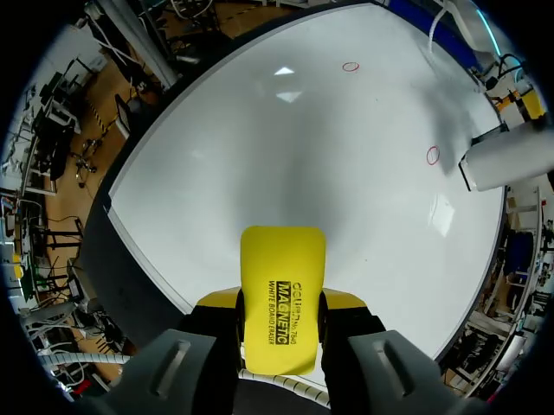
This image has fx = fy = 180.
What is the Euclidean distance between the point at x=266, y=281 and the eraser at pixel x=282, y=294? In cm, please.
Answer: 1.1 cm.
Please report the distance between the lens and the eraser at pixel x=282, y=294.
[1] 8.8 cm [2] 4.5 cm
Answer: 1
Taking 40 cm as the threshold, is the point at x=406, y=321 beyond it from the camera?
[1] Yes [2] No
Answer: 2
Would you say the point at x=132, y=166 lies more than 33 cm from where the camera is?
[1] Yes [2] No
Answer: 2
